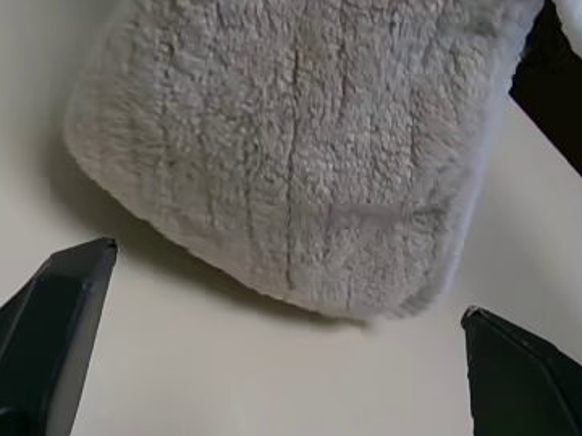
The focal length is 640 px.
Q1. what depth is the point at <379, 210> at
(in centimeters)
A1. Along the camera's viewing axis, the point at <379, 210> is 22.9 centimeters out.

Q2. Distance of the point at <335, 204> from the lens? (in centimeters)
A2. The point at <335, 204> appears at a camera distance of 22.3 centimeters.

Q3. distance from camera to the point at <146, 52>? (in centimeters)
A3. The distance between the lens and the point at <146, 52> is 19.9 centimeters.

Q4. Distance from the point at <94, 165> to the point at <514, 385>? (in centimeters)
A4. The vector from the point at <514, 385> to the point at <94, 165> has a length of 15.9 centimeters.

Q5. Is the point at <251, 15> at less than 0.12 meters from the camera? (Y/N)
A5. N

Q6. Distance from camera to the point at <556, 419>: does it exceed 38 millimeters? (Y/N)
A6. Y

